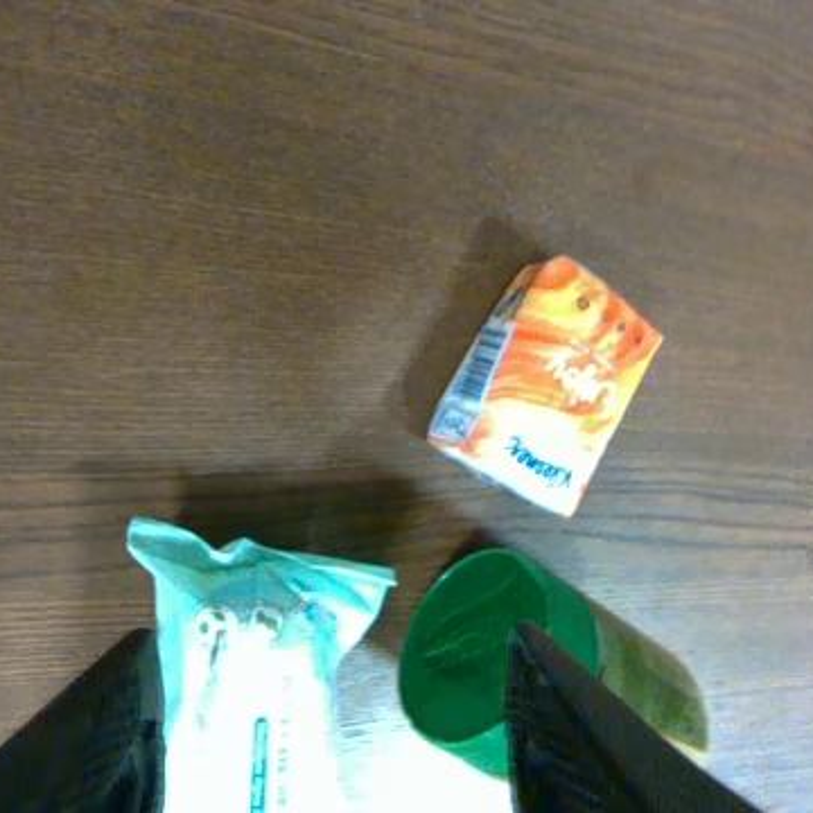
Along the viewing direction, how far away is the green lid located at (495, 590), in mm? Roughly 238 mm from the viewpoint.
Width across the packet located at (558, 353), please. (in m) I'd estimate 0.056 m.
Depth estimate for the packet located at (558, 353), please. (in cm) That's 24.2 cm.
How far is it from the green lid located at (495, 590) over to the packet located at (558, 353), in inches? 3.2 in
